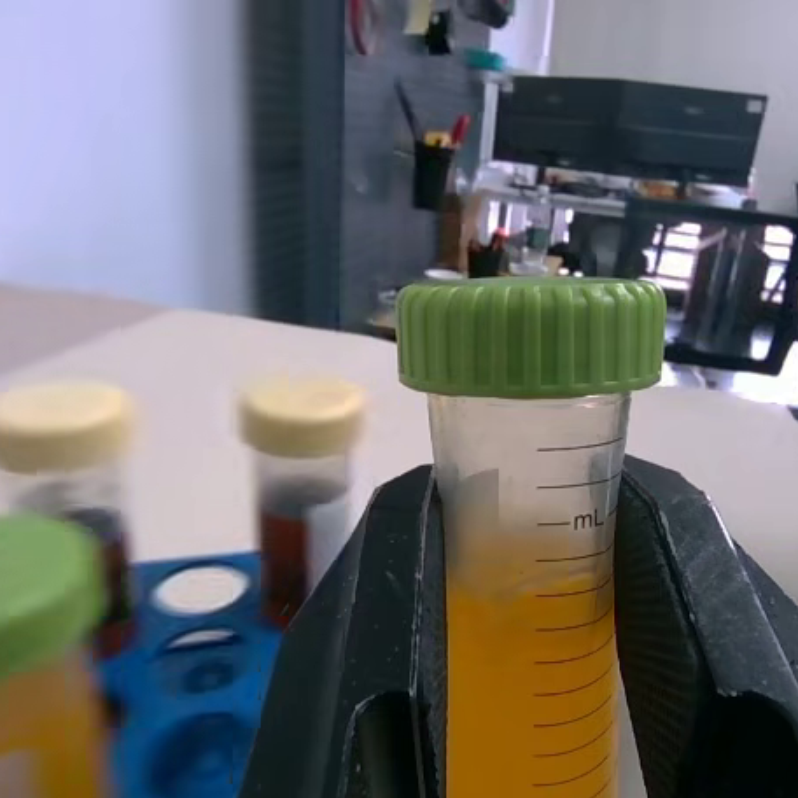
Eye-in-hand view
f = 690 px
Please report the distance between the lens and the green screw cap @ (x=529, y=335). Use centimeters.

Its depth is about 7.2 cm.

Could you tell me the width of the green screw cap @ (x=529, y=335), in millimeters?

13 mm wide.

